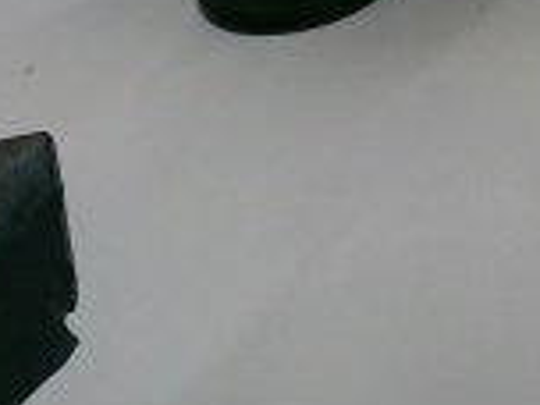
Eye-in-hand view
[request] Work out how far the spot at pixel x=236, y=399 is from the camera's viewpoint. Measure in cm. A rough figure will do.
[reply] The camera is 18 cm from the spot at pixel x=236, y=399.
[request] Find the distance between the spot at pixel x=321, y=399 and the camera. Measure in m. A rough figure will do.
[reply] I'd say 0.17 m.
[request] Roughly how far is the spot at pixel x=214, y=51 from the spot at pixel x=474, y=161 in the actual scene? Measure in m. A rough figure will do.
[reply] About 0.12 m.
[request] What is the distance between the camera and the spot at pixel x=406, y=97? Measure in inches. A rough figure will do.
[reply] The spot at pixel x=406, y=97 sits about 10 in away.
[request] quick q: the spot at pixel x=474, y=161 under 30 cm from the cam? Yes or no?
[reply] yes
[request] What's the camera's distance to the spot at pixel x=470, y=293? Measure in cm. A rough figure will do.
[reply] I'd say 18 cm.
